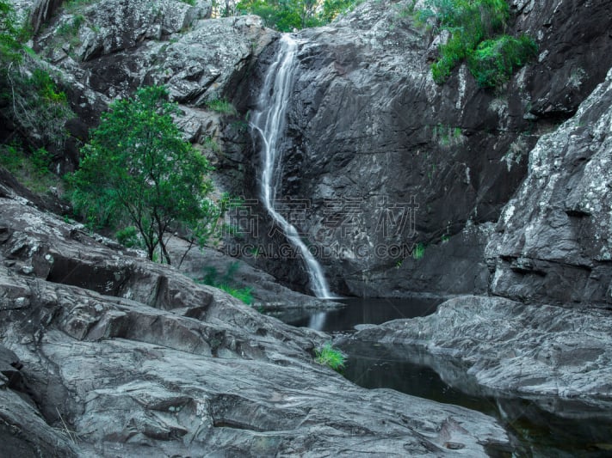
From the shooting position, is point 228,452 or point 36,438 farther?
point 228,452

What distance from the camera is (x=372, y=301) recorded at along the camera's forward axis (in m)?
20.0

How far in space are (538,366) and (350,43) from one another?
19674 millimetres

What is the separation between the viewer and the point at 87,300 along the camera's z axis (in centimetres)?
668

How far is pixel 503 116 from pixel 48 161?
17.0 m

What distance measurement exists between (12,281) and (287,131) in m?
18.6

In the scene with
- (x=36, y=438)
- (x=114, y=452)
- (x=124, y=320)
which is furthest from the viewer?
(x=124, y=320)

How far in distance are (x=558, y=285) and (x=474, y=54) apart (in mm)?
12151

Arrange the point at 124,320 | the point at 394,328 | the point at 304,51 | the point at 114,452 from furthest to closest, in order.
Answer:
the point at 304,51 > the point at 394,328 > the point at 124,320 > the point at 114,452

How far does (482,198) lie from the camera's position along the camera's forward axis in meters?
20.0

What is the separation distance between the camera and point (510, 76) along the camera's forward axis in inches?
758

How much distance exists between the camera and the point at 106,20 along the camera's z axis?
25.6m

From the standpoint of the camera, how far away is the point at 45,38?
78.6 feet

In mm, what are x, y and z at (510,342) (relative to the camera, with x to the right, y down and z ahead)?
(3856, 2138, 9662)

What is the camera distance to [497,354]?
9496mm

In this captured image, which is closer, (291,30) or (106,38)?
(106,38)

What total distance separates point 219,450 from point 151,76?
75.9ft

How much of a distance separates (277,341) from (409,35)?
64.9 feet

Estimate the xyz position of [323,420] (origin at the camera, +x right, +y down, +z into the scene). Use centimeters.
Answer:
(17, 188, 507)

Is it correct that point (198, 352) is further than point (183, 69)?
No

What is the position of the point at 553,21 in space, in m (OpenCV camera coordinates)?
(8.62, -7.24, 17.82)

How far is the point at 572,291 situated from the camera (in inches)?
414

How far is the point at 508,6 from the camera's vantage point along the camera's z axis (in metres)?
19.6
